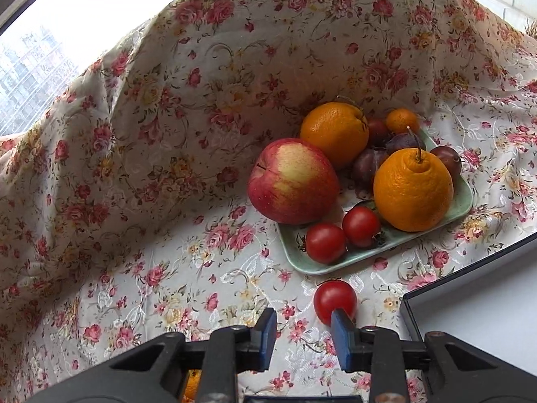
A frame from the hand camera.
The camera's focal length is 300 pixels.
**For a two-finger grasp, how wide is the apple seen at (292, 185)? Measure in inches. Return JSON.**
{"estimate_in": 3.0}

**What distance is the apple seen at (292, 185) from the camera at? Measure in inches. Return JSON.**
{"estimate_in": 8.8}

**The woven floral cloth seen at (119, 229) vs the dark red fruit seen at (335, 294), which is nearer the lens? Return JSON.**
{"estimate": "dark red fruit"}

